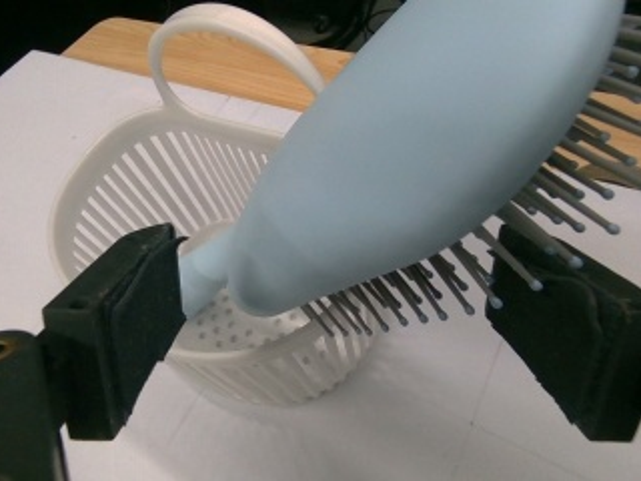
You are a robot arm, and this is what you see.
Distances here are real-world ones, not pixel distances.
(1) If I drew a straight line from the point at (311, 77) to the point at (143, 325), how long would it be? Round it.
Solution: Approx. 10 cm
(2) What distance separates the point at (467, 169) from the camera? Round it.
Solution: Approx. 6 cm
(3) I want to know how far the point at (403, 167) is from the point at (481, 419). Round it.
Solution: Approx. 16 cm
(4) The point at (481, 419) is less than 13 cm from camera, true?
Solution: No
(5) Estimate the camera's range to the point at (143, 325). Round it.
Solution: Approx. 8 cm
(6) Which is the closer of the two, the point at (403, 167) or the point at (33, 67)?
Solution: The point at (403, 167)
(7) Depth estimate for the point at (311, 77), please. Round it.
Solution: Approx. 14 cm
